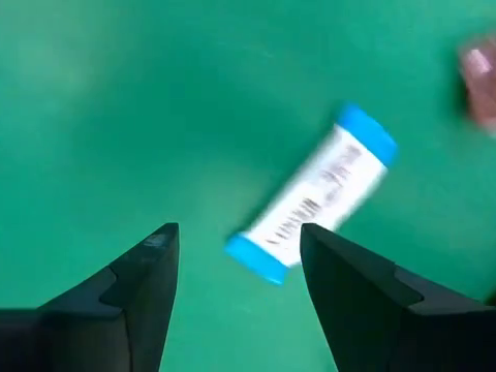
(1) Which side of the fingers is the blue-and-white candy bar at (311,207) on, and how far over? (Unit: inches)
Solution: right by 1.5in
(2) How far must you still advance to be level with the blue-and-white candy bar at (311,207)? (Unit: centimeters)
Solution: around 6.3cm
